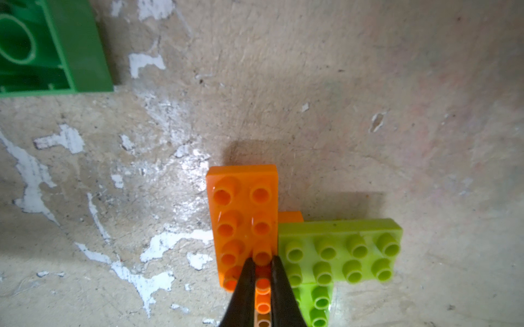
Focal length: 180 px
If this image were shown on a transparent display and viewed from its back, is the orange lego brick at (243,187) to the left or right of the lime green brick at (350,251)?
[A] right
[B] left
[A] right
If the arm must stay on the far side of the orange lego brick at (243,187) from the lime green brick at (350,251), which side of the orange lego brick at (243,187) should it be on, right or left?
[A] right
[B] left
[B] left
